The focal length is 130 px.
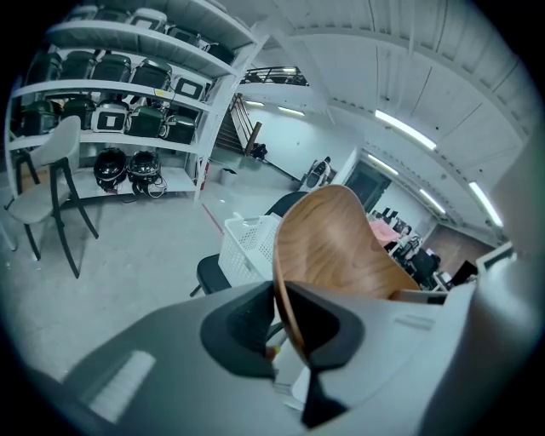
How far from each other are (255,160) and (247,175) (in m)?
2.240

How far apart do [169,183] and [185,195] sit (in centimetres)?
25.9

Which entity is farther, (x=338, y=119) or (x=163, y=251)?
(x=338, y=119)

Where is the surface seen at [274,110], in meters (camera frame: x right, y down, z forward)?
(-0.092, -4.577, 4.503)

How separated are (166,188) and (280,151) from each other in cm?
450.6

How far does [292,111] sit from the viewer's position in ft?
12.274

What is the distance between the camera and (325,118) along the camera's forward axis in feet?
11.924

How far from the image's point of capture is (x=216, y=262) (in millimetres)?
480

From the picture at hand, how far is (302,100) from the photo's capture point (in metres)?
3.226

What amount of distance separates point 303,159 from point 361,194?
11.551 ft

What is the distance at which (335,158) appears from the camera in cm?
373.4

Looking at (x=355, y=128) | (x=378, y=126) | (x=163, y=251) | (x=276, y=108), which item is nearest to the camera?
(x=163, y=251)

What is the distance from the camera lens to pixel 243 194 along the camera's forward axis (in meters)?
2.186

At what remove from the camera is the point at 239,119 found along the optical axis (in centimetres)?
415.0

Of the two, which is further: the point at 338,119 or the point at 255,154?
the point at 255,154

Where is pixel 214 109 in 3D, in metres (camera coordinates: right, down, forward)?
(-0.560, -0.973, 0.876)

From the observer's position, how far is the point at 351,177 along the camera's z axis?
222.66 inches
